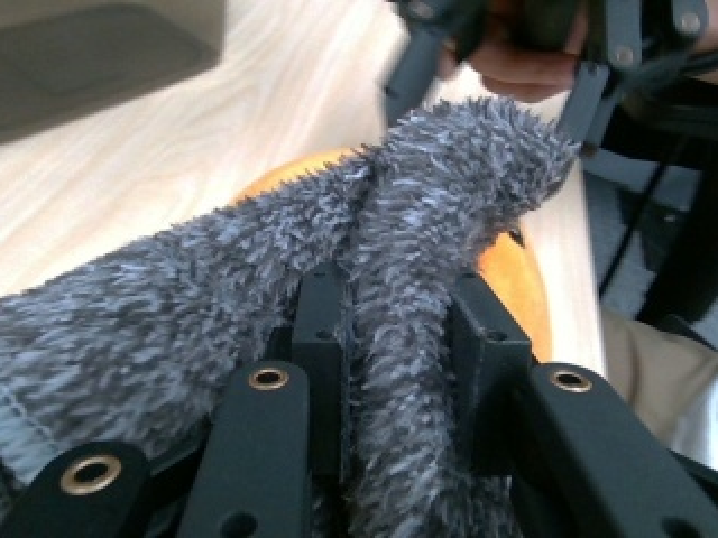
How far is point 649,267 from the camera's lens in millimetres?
1279

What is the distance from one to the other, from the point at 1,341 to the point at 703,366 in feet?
1.42

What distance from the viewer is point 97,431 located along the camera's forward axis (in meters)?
0.07

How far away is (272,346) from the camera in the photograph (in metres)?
0.09

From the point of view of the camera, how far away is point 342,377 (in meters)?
0.08

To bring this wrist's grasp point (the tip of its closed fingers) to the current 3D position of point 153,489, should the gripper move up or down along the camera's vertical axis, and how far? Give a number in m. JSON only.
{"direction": "down", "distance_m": 0.020}

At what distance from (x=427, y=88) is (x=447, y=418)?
123 millimetres

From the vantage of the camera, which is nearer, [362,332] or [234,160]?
[362,332]

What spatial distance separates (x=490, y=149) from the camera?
0.321 feet

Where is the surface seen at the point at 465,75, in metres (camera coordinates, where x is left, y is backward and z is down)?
(-0.088, -0.405, -0.161)

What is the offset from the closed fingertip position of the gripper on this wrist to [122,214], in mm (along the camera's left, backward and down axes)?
(128, -132, -36)

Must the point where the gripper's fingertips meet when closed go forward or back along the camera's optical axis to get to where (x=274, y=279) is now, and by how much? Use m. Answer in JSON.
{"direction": "back", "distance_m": 0.025}

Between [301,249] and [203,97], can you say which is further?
[203,97]

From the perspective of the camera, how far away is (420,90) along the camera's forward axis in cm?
16.4

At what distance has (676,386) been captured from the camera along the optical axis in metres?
0.35

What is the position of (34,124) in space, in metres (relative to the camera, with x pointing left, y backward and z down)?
(0.189, -0.277, -0.084)

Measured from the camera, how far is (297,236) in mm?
91

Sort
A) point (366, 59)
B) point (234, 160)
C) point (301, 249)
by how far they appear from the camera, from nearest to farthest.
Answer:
point (301, 249) < point (234, 160) < point (366, 59)

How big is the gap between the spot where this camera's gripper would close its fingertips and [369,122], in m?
0.25

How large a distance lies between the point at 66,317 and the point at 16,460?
0.84 inches

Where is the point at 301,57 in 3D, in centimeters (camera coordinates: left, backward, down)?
(4.5, -38.0, -16.6)

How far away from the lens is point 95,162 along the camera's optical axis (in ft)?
0.88

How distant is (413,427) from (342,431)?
1.1 cm

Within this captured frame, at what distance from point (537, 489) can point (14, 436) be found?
7.4 cm

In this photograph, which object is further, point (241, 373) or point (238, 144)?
point (238, 144)

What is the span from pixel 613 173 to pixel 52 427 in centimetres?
163.7

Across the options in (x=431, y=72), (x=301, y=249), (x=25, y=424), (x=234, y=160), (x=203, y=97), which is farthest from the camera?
(x=203, y=97)
